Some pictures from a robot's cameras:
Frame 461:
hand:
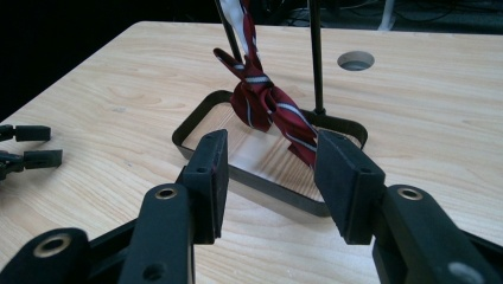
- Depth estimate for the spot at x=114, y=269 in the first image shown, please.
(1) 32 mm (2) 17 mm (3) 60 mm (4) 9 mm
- 3
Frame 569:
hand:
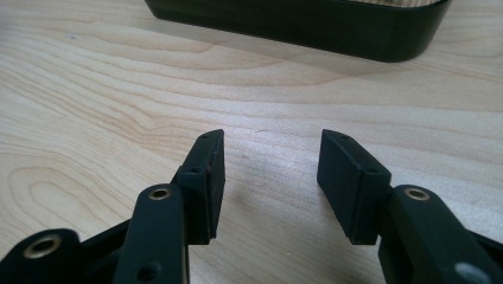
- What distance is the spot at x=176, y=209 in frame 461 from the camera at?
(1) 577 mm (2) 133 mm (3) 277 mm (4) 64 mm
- 4
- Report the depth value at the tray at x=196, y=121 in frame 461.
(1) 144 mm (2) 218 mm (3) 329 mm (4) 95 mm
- 3
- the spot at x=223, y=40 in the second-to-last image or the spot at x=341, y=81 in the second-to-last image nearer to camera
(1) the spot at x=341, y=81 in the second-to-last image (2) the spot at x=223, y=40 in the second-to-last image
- 1
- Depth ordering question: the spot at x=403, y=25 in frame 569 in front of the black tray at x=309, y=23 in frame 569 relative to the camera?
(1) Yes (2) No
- 1
